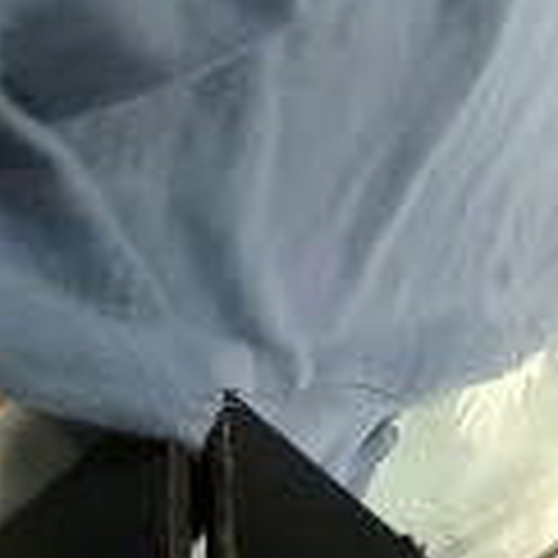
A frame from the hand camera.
how far the point at <482, 477> from the point at <450, 500>
Measure in millimetres.
31 mm.

Determine the distance from the point at <551, 66> to the point at <436, 253>. Measure in millimetres.
73 mm.

How far from the camera would you say the point at <459, 532> is? Measure in millimetres.
497 mm.

Depth check: which is nearer the camera, the point at <555, 404> or the point at <436, 121>?
The point at <436, 121>.

Compute the depth difference, the point at <450, 500> minus the point at <436, 253>. Measure in millimetres.
132 mm.

Not the pixel distance, the real one: how far is the point at <459, 532> from the point at <436, 121>? Measure in millimetres.
262 mm.

Which is the more faraway one, the point at <482, 477> or the point at <551, 66>?
The point at <482, 477>.

